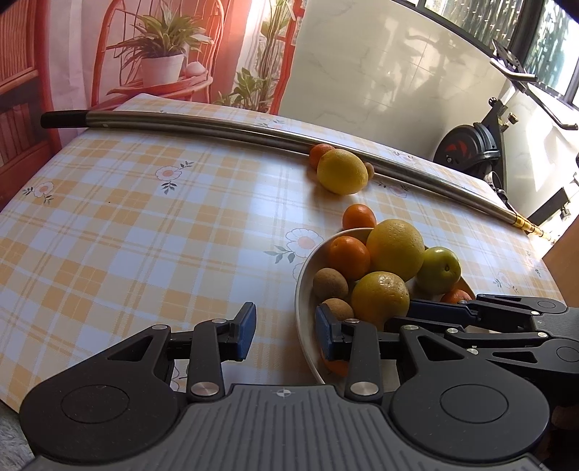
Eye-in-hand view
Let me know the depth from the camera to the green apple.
~21.7 cm
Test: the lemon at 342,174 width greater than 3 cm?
yes
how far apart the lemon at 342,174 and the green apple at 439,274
~15.4 cm
